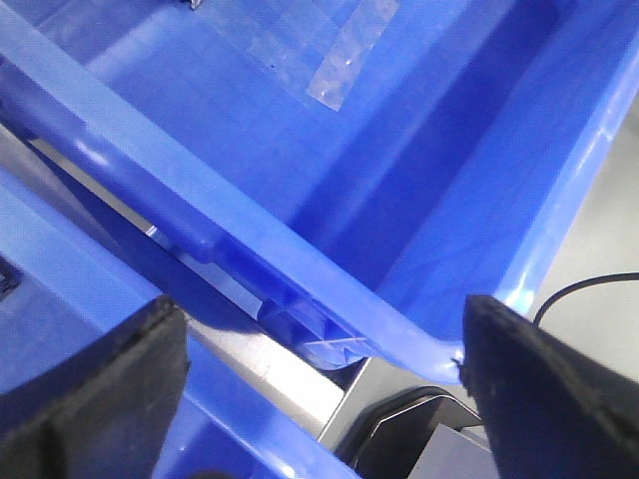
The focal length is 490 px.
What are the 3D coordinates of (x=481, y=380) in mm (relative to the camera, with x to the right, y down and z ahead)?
(34, 34, 105)

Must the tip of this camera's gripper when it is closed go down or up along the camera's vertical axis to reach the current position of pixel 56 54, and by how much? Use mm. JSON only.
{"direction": "up", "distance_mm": 90}

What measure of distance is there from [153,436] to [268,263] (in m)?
0.084

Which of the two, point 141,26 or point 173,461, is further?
point 141,26

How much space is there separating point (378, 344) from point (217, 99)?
0.773ft

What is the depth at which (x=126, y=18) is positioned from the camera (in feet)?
1.134

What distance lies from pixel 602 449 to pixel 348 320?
4.45 inches

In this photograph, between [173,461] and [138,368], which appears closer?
[138,368]

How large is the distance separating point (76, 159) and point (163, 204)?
1.55 inches

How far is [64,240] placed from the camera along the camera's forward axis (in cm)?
15.6

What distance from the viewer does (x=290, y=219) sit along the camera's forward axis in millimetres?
335

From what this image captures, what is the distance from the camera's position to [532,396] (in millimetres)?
84

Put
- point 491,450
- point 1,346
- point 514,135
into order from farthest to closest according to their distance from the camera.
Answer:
point 514,135 → point 1,346 → point 491,450

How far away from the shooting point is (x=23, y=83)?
0.179m

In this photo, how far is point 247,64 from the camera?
0.363 meters

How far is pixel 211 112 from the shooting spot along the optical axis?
0.343 metres

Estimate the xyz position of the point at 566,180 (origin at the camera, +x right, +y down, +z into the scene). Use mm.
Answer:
(107, -17, 215)

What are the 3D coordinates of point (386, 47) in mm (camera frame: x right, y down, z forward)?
(54, -140, 401)

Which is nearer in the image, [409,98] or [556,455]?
[556,455]

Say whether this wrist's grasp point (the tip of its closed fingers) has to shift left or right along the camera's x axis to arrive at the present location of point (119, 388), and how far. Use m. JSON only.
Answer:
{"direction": "left", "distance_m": 0.033}

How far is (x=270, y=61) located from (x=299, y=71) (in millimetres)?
23

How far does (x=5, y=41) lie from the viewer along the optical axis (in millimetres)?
168

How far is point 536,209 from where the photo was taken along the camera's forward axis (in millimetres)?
211

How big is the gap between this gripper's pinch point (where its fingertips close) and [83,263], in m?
0.086

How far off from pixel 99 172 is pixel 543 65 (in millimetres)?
362

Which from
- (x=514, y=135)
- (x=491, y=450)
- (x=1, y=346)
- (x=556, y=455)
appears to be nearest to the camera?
(x=556, y=455)

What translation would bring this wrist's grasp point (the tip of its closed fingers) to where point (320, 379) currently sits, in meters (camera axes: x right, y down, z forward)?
(0.001, 0.062, 0.175)
